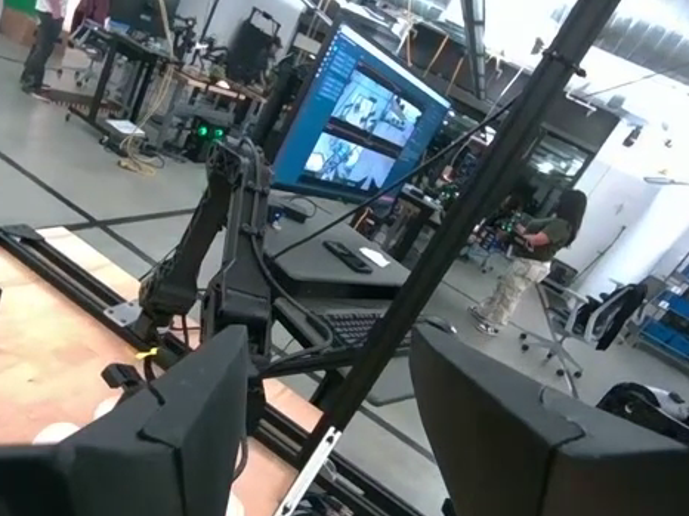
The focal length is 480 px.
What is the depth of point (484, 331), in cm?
425.3
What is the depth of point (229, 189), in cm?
70.1
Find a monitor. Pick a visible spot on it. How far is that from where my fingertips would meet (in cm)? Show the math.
Where the fingertips would meet: pixel (335, 351), depth ≈ 11.0 cm
Monitor: pixel (367, 116), depth ≈ 125.8 cm
Forward = object depth − fingertip depth = 125.8 − 11.0 = 114.8 cm
Right of the fingertips ≈ 19.2 cm
Down from the fingertips ≈ -41.9 cm
Straight-line distance = √(forward² + right² + down²) = √(114.8² + 19.2² + (-41.9)²) = 123.7 cm
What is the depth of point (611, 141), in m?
5.057
